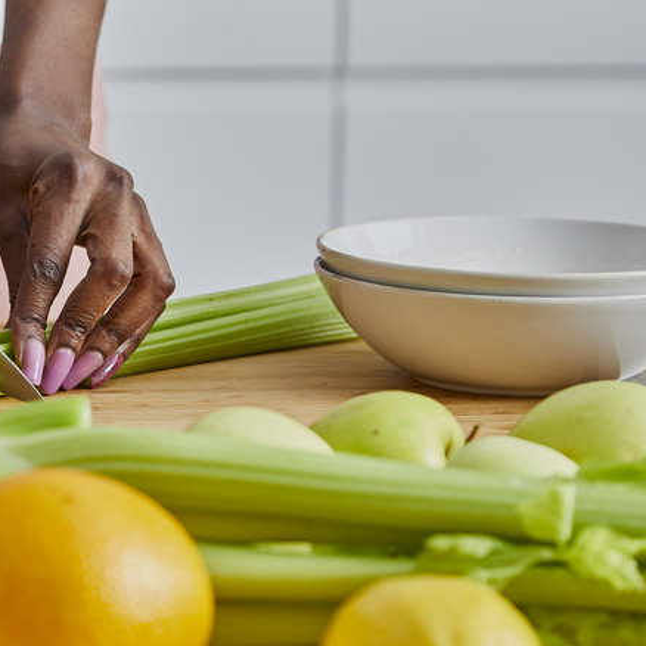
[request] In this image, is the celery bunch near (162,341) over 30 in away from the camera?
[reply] yes
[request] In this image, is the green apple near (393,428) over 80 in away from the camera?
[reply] no
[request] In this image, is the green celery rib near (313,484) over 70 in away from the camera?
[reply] no
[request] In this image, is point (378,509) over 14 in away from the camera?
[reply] yes
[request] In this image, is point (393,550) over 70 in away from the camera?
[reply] no
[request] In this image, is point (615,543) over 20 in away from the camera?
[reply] yes
